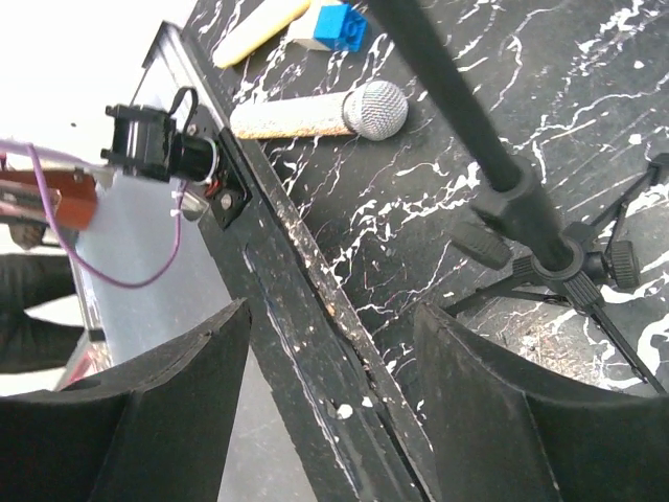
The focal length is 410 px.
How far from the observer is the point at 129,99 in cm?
77.1

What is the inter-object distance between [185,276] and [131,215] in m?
0.229

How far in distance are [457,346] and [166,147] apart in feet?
1.556

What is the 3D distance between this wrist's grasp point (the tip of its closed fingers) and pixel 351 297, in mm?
259

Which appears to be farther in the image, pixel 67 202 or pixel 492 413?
pixel 67 202

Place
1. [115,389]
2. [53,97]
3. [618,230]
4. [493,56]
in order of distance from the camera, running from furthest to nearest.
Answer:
[53,97], [493,56], [618,230], [115,389]

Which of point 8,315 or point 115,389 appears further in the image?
point 8,315

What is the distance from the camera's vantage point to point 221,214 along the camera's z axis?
55.4 centimetres

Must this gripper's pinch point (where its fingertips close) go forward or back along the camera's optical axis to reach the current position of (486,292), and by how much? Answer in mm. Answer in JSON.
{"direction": "forward", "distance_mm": 168}

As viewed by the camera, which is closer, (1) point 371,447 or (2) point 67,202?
(1) point 371,447

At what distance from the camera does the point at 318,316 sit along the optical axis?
0.441 meters

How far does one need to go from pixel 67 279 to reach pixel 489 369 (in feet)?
5.427

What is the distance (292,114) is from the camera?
42.2 centimetres

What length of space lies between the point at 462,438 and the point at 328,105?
34.5 cm

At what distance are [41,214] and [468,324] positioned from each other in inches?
34.79

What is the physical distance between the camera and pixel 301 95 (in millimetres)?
469

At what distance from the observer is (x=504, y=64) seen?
32.1 centimetres

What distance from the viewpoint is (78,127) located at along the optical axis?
1.408ft

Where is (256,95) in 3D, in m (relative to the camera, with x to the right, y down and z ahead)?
(-0.101, -0.205, 0.525)

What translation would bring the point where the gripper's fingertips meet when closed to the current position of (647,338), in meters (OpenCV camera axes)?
(0.197, 0.032, 0.104)

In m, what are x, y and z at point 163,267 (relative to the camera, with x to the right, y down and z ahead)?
(-0.276, 0.019, 0.658)

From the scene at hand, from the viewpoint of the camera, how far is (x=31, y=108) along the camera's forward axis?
404mm

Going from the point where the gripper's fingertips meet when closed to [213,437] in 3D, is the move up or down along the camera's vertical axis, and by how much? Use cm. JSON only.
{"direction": "down", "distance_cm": 2.8}

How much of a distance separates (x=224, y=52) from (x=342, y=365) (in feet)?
1.391

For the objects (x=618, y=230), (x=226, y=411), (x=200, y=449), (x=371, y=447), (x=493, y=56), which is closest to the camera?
(x=200, y=449)

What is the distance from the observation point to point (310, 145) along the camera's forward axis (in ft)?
1.492

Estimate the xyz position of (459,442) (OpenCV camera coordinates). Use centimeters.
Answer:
(2.9, 4.4, 9.6)
